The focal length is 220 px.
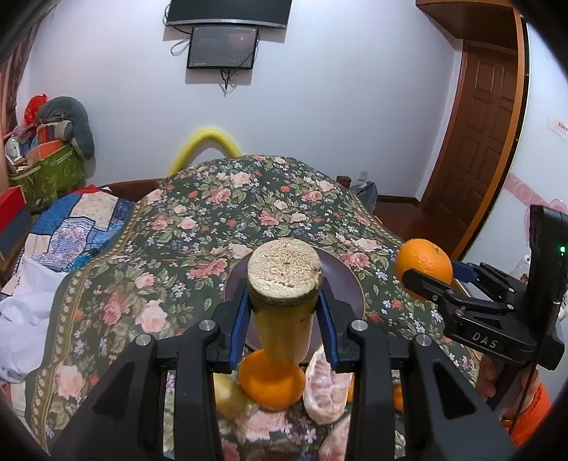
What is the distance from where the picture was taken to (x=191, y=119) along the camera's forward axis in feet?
3.852

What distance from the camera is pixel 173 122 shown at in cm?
114.3

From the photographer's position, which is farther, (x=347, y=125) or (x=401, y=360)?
(x=347, y=125)

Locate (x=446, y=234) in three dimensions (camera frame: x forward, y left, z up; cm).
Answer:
(171.6, -159.7, -5.8)

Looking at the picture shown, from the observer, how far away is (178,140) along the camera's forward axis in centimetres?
122.8

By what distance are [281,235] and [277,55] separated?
1.252 m

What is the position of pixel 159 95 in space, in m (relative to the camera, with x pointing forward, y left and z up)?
(1.007, 0.779, 0.827)

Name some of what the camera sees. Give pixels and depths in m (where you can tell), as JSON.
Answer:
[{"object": "floral cloth", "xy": [213, 220], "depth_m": 0.476}, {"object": "yellow sugarcane stick", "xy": [284, 298], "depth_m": 0.088}, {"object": "wooden door", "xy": [479, 142]}, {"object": "dark round plate", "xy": [346, 280], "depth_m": 0.317}, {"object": "patchwork quilt", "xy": [71, 227]}]

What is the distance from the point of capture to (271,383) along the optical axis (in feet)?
0.498

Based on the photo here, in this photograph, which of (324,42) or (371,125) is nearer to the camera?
(324,42)

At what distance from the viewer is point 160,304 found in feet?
0.789

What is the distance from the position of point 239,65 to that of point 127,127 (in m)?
0.816

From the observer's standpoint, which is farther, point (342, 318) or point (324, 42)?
point (324, 42)

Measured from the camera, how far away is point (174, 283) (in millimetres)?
282

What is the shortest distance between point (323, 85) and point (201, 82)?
803mm

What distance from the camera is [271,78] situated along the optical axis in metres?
1.145

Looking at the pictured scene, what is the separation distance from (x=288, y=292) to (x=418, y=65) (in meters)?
2.152

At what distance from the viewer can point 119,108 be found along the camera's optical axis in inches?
36.97
